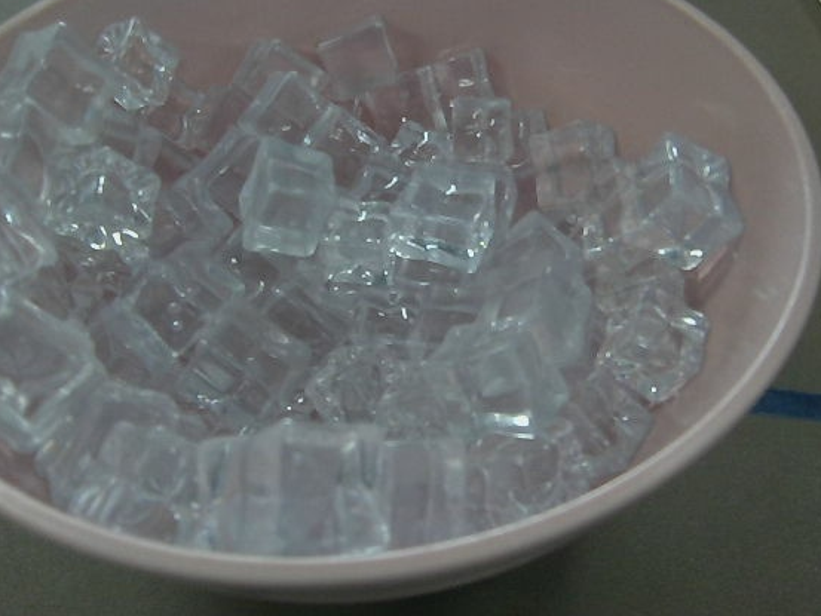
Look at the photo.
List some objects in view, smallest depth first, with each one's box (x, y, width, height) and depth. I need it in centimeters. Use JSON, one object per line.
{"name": "clear plastic ice cube", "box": [199, 420, 190, 135], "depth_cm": 11.4}
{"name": "clear plastic ice cube", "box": [376, 438, 93, 110], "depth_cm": 11.9}
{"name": "clear plastic ice cube", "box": [434, 325, 133, 113], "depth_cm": 15.2}
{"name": "clear plastic ice cube", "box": [600, 285, 108, 119], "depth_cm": 16.1}
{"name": "clear plastic ice cube", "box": [48, 147, 112, 116], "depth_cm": 17.3}
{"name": "clear plastic ice cube", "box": [239, 137, 98, 120], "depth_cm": 19.0}
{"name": "clear plastic ice cube", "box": [390, 163, 107, 110], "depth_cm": 19.3}
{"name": "clear plastic ice cube", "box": [97, 16, 83, 95], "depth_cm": 20.2}
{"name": "clear plastic ice cube", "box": [238, 73, 92, 71], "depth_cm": 21.0}
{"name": "clear plastic ice cube", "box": [450, 95, 64, 67], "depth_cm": 21.7}
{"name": "clear plastic ice cube", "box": [303, 105, 82, 92], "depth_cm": 21.8}
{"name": "clear plastic ice cube", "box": [232, 39, 98, 57], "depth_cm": 22.5}
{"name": "clear plastic ice cube", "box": [316, 16, 82, 85], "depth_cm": 23.0}
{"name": "clear plastic ice cube", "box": [361, 67, 86, 73], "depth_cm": 23.4}

